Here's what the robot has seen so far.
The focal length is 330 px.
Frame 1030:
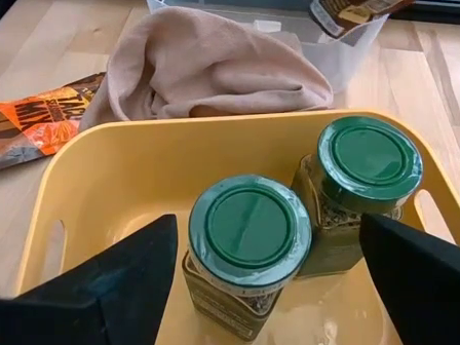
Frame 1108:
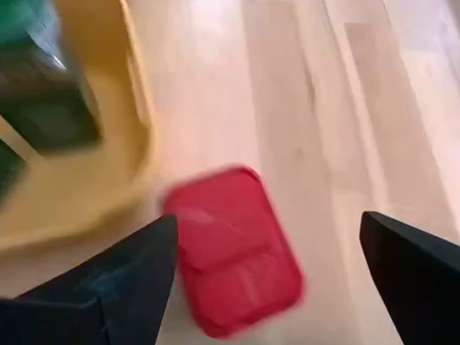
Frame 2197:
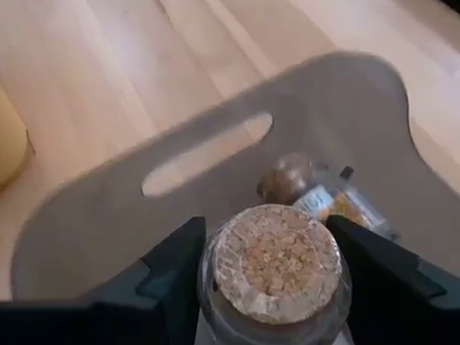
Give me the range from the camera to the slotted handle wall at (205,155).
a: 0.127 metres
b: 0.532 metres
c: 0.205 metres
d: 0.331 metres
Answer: c: 0.205 metres
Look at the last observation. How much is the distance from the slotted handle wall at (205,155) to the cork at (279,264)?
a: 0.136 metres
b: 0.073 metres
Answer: a: 0.136 metres
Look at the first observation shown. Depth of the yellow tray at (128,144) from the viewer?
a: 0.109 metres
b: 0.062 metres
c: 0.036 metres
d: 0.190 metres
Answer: d: 0.190 metres
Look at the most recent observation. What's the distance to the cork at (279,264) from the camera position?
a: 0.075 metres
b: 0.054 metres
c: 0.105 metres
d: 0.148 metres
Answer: a: 0.075 metres
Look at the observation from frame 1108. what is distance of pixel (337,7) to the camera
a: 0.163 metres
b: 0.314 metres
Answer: b: 0.314 metres
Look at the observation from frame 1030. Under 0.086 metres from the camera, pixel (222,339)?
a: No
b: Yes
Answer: a: No
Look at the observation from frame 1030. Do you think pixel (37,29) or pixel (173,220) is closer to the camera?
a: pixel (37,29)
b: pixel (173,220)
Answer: b: pixel (173,220)
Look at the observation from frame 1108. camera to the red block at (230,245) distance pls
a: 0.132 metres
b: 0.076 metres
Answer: a: 0.132 metres
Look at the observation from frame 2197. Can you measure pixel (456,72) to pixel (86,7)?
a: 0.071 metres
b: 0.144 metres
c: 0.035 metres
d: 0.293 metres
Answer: d: 0.293 metres
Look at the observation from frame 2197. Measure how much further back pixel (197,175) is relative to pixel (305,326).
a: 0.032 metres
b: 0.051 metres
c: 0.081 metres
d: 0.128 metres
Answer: d: 0.128 metres
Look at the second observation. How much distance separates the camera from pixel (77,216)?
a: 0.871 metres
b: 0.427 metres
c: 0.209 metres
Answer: c: 0.209 metres
